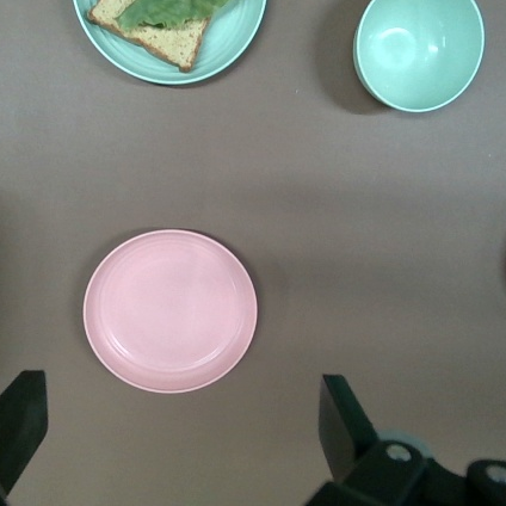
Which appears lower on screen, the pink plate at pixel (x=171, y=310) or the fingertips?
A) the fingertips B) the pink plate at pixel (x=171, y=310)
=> A
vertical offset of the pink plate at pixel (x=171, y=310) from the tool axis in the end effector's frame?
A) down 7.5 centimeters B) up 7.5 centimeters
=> A
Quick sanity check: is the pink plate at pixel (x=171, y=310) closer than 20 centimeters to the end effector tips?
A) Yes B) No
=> B
